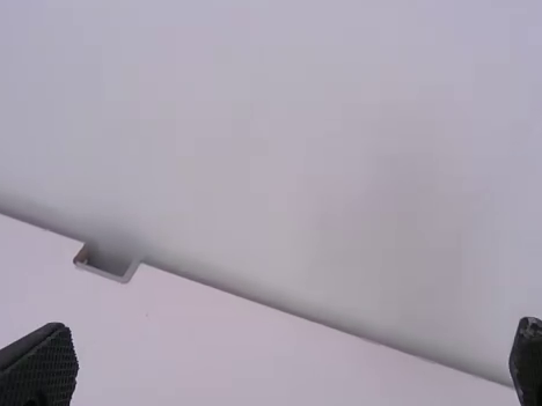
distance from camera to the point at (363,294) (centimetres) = 48.2
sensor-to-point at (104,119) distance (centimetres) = 42.5
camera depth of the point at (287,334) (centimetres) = 49.1
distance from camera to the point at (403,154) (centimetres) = 36.4
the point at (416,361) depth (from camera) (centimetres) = 49.8
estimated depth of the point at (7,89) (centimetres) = 43.3
